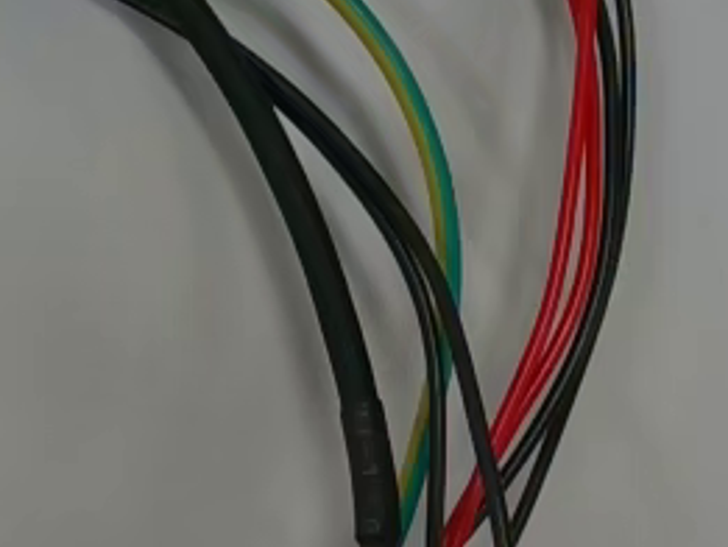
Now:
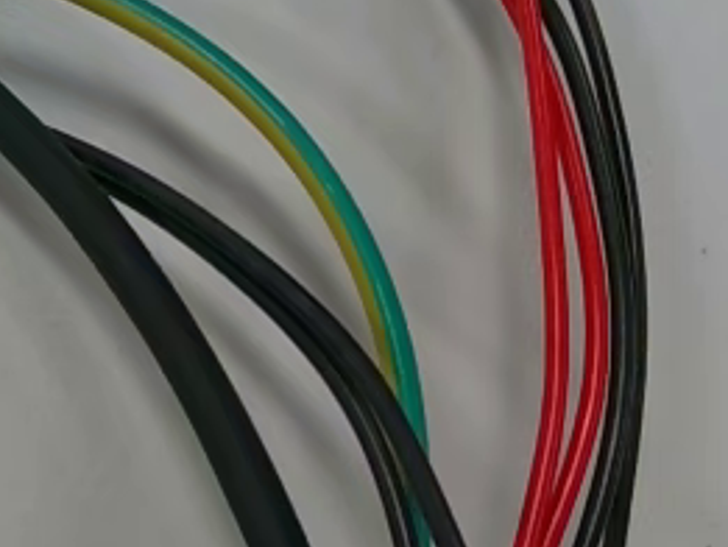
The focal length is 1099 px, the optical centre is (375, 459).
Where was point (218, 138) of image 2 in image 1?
[339, 57]
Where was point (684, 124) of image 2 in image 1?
[676, 114]
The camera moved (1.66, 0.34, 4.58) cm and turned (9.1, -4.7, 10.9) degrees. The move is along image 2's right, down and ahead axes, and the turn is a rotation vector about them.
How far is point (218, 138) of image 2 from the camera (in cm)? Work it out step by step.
In image 1: (339, 57)
Lens distortion: small
Corrected for the turn = (339, 57) rotated by (-9.1, 4.7, -10.9) degrees = (373, 250)
Disparity in x = 373 - 218 = 155 px
Pixels from centre = 373 - 375 = -2 px
Depth = (focal length × move right - pixels from centre × move ahead) / disparity = (1099 × 1.66 - (-2) × 4.58) / 155 = (1824.34 - (-9.16)) / 155 = 1833.5 / 155 = 11.8 cm
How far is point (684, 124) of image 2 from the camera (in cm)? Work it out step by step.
In image 1: (676, 114)
Lens distortion: small
Corrected for the turn = (676, 114) rotated by (-9.1, 4.7, -10.9) degrees = (707, 234)
Disparity in y = 234 - 124 = 110 px
Pixels from centre = 234 - 459 = -225 px
Depth = (focal length × move down - pixels from centre × move ahead) / disparity = (1099 × 0.34 - (-225) × 4.58) / 110 = (373.66 - (-1030.5)) / 110 = 1404.16 / 110 = 12.8 cm
